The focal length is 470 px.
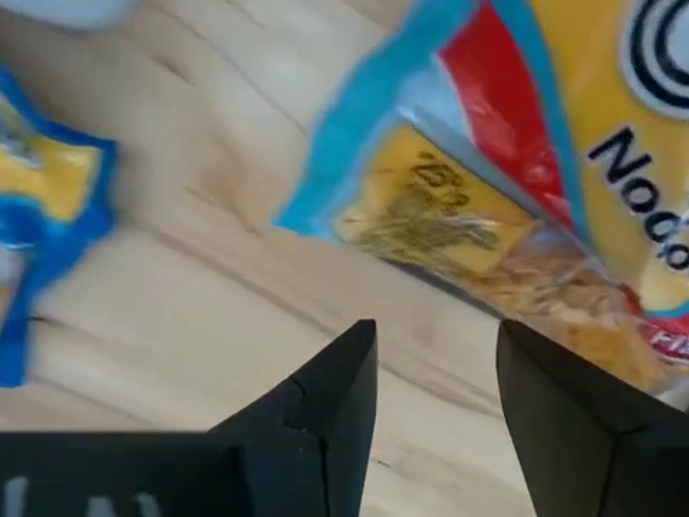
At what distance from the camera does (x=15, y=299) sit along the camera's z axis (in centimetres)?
19.3

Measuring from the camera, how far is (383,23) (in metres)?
0.203

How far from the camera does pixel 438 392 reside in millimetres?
242

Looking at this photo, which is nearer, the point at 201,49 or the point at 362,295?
the point at 201,49

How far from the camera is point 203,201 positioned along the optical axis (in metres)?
0.209

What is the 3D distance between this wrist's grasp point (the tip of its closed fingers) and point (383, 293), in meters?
0.121

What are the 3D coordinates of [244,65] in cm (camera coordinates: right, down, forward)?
(-4.1, -8.1, 20.0)

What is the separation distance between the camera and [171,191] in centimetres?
20.7

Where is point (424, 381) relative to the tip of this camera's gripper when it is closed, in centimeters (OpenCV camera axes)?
(2.0, 4.5, 13.3)

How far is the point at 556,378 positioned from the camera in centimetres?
7.1

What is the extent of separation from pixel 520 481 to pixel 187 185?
0.240 metres

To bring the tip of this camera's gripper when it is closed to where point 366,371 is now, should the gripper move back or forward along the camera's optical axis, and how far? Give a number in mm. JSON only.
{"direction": "back", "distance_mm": 23}

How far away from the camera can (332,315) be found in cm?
22.7

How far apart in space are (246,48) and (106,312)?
128mm

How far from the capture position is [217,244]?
214mm

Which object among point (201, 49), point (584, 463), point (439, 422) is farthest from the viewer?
point (439, 422)

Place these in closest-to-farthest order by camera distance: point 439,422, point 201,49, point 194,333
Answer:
point 201,49, point 194,333, point 439,422

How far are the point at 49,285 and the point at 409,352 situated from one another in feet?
0.534

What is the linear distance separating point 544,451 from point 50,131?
0.599 ft

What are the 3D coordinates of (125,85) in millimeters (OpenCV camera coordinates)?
(-88, -70, 197)

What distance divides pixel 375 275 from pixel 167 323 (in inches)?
3.82

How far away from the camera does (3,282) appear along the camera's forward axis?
0.184 m

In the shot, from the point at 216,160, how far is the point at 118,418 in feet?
0.415

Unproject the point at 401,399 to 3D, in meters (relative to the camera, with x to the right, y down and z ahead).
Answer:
(0.030, 0.074, 0.240)

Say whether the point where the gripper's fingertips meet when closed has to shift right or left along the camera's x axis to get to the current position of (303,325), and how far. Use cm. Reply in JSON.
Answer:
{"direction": "left", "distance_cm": 4.1}

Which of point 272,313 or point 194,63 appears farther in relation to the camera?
point 272,313

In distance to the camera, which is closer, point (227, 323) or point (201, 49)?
point (201, 49)
